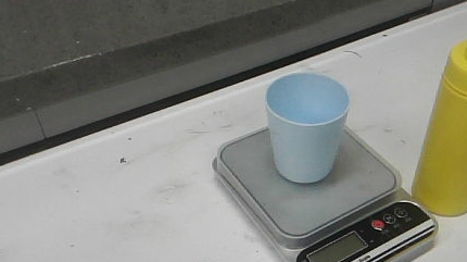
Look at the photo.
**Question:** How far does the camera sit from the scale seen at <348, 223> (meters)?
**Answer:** The camera is 0.491 meters from the scale seen at <348, 223>.

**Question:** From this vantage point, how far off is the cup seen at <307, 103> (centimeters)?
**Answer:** 50.1 centimeters from the camera.

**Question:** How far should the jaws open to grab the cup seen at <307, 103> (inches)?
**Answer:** I'd put it at 2.5 inches.

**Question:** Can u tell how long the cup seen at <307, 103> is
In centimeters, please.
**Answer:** It's about 10.0 centimeters long.

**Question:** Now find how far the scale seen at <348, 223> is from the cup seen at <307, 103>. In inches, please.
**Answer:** Roughly 4.6 inches.

